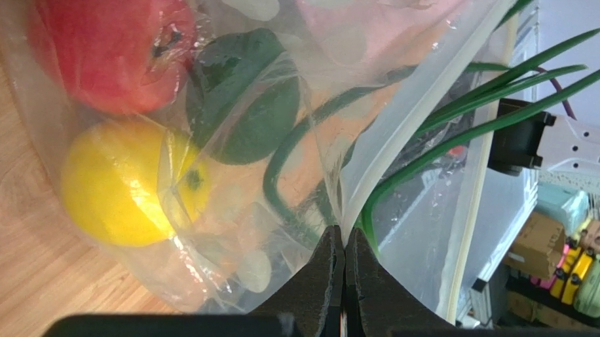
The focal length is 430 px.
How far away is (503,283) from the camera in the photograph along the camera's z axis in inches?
152.37

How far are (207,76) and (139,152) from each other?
0.065 m

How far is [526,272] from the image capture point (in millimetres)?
3497

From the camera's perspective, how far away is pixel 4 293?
0.917ft

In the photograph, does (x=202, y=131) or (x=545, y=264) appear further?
(x=545, y=264)

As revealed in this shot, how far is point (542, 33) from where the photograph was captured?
2.368 ft

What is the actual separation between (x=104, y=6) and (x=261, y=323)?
261mm

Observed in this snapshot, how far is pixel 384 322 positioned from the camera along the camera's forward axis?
0.071m

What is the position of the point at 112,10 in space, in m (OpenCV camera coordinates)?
(-0.103, -0.088, 0.251)

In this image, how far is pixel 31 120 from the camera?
263 millimetres

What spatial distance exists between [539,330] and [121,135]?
280 mm

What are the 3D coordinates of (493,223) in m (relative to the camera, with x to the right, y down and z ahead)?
(0.410, 0.116, 0.857)

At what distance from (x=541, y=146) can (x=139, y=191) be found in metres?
0.418

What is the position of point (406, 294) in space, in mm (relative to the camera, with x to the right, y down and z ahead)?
(23, 27, 87)

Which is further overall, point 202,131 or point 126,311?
point 126,311

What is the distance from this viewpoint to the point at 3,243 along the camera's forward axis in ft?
0.892

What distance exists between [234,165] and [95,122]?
0.087 m

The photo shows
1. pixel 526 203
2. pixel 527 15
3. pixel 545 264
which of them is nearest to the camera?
pixel 527 15

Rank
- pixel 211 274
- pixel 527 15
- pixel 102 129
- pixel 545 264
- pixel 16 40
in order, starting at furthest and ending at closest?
1. pixel 545 264
2. pixel 527 15
3. pixel 211 274
4. pixel 102 129
5. pixel 16 40

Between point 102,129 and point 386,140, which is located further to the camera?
point 102,129

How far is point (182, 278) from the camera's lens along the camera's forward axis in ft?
1.169

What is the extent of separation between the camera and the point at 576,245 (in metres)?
3.614

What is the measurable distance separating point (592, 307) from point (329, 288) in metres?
4.437
